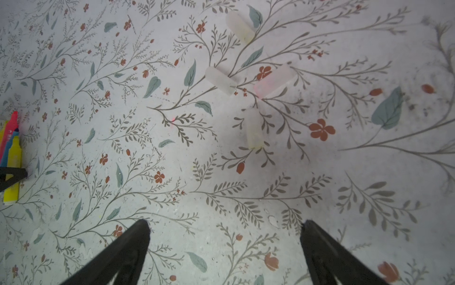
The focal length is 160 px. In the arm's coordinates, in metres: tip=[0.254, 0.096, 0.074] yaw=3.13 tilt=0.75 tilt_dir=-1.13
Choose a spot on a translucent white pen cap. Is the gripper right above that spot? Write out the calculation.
Translucent white pen cap: pixel (285, 73)
Going straight down, the gripper lands at: (248, 207)
Error right in the image: about 0.041 m
Error up in the image: about 0.120 m
Image right, in the arm's axes = (cos(yaw), sin(yaw)) = (cos(3.13), sin(3.13)) = (-1.000, 0.012)
Image up, in the arm's axes = (-sin(yaw), cos(yaw)) = (-0.012, -1.000)
Move = error right * image right + error up * image up = 0.041 * (-1.000, 0.012) + 0.120 * (-0.012, -1.000) = (-0.042, -0.120) m
New position = tip + move = (0.254, 0.096) + (-0.042, -0.120) = (0.212, -0.024) m
Distance to move = sqrt((-0.042)^2 + (-0.120)^2) = 0.127 m
Lined up (within 0.02 m)? 0.127 >= 0.02, so no
